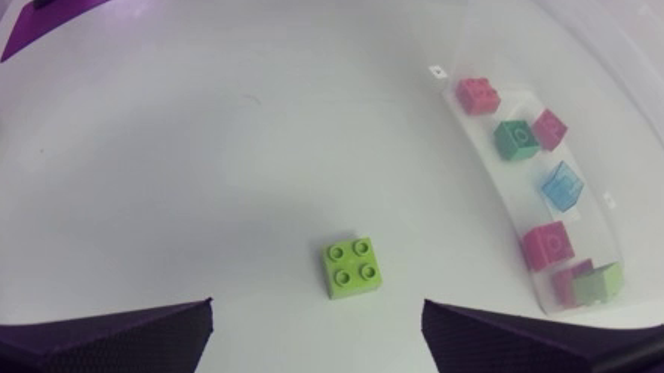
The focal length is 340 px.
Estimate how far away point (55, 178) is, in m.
0.244
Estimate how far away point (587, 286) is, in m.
0.169
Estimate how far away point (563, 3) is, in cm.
12.7
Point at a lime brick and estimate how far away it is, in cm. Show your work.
Position in the image: (355, 269)
Endpoints: (343, 241), (357, 294)
Size in pixels = √((357 − 343)² + (294 − 241)²) = 55 px
Actual size ≈ 3.4 cm
Depth = focal length × actual size ÷ size in pixels = 340 × 3.4 ÷ 55 = 21.0 cm
